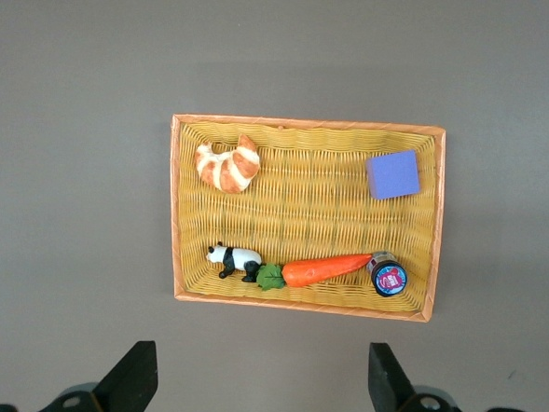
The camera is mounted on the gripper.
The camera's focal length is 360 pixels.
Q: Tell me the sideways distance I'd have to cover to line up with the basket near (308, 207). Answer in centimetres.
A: 4.6 centimeters right
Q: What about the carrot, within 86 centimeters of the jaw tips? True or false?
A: True
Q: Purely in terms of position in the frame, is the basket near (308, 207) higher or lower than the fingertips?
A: Higher
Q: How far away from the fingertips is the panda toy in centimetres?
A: About 41.6 centimeters
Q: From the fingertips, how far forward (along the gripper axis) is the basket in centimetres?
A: About 43.1 centimeters
